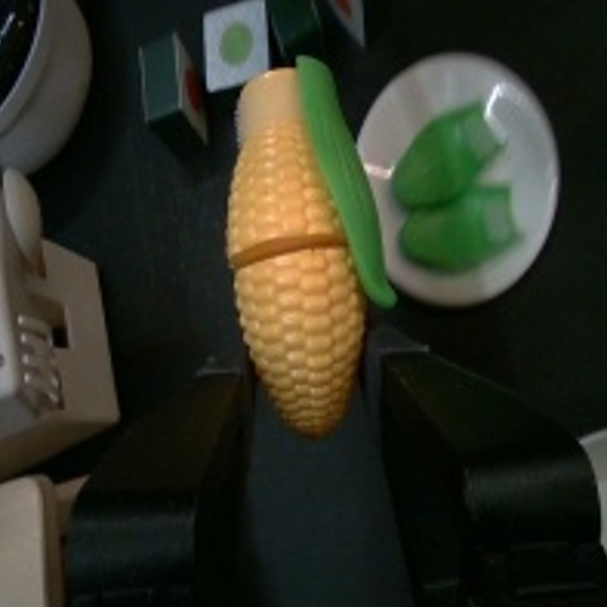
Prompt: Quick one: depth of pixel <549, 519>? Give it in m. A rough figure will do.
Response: about 0.07m

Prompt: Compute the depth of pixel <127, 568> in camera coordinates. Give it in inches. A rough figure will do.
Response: about 3in

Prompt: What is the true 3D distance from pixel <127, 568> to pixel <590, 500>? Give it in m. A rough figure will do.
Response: about 0.07m

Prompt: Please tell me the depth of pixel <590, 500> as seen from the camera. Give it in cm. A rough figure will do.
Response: about 7cm

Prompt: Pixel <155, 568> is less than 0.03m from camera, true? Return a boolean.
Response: false

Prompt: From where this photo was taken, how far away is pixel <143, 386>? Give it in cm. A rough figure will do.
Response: about 27cm

